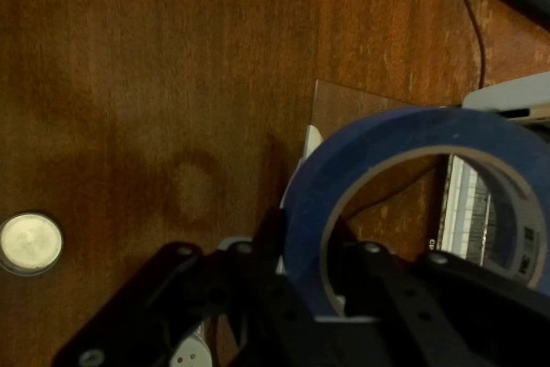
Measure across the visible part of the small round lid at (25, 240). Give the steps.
True span ≈ 4.4 cm
Endpoints: (12, 217), (43, 271)
Span in the image = √((43 - 12)² + (271 - 217)²) = 62 px
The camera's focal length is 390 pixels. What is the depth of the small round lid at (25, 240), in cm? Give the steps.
Distance from the camera = focal length × true span / span in the image = 390 × 4.4 / 62 = 27.7 cm
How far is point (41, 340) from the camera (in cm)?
28.5
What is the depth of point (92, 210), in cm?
29.2
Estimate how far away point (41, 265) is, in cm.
28.1
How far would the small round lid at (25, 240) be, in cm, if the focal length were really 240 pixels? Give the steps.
Distance from the camera = focal length × true span / span in the image = 240 × 4.4 / 62 = 17.0 cm
